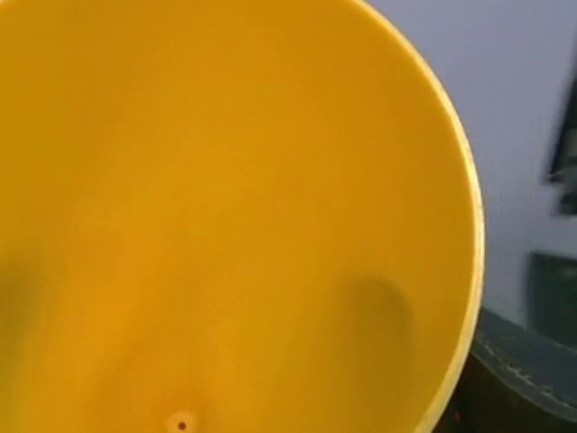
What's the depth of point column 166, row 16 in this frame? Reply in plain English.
About 11.7 cm.

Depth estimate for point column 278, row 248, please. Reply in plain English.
Roughly 14.9 cm from the viewpoint.

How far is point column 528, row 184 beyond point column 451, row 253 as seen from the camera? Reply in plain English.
70.6 cm.

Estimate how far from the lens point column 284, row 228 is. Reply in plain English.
Depth: 14.6 cm.

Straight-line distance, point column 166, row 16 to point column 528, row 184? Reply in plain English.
That's roughly 74.5 cm.

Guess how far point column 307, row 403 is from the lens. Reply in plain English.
Its depth is about 13.9 cm.

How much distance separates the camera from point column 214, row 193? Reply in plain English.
It's roughly 14.7 cm from the lens.

